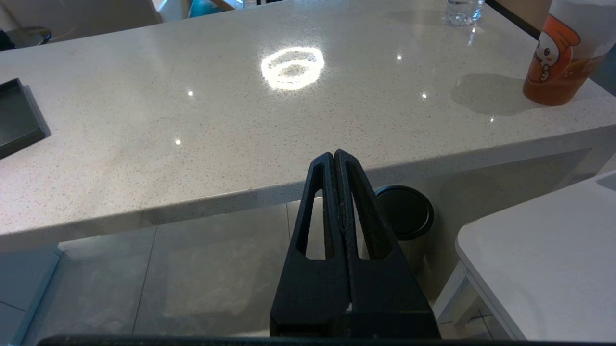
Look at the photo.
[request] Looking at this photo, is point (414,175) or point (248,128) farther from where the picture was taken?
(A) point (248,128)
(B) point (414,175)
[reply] A
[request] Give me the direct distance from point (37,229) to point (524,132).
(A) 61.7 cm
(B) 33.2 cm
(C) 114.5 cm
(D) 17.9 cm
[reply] A
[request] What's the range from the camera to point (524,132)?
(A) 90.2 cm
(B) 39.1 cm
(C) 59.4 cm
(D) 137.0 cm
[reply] B
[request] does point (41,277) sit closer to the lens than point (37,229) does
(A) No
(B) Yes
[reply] A
